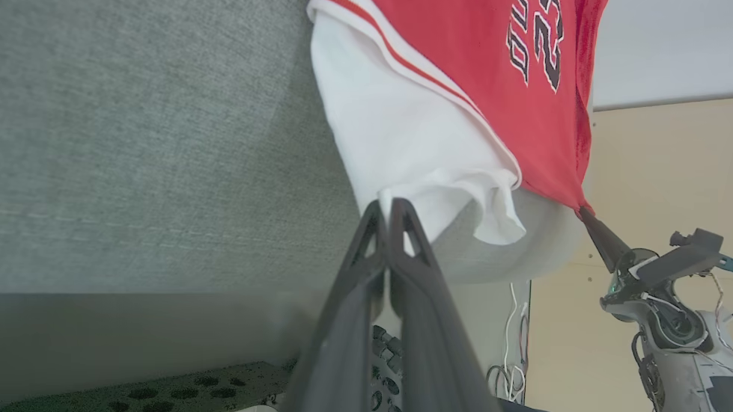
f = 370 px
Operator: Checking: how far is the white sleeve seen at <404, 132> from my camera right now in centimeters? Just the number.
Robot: 14.6
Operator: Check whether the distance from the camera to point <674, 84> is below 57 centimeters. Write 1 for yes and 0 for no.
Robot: 0
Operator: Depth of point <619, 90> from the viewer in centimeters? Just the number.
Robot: 112.4
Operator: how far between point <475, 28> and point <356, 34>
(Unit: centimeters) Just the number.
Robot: 10.0
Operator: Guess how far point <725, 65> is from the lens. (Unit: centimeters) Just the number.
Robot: 92.1
